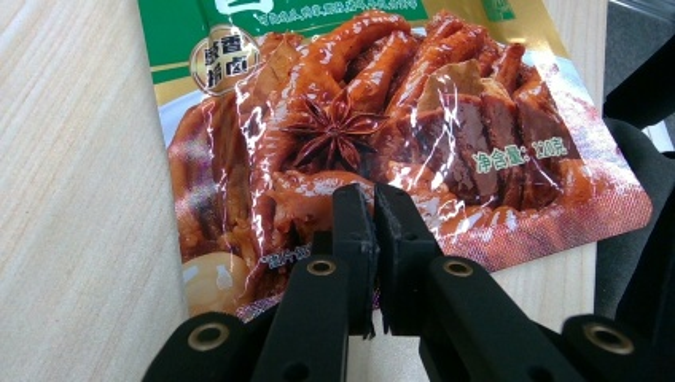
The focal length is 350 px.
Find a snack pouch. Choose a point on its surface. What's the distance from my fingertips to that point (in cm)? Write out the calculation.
Where the fingertips would meet: at (367, 214), depth ≈ 11.4 cm
Snack pouch: at (416, 94), depth ≈ 12.2 cm
Forward = object depth − fingertip depth = 12.2 − 11.4 = 0.8 cm
Right of the fingertips ≈ 1.8 cm
Down from the fingertips ≈ -4.2 cm
Distance = √(forward² + right² + down²) = √(0.8² + 1.8² + (-4.2)²) = 4.6 cm
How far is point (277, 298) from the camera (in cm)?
10.4
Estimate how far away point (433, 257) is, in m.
0.074
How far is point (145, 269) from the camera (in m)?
0.108
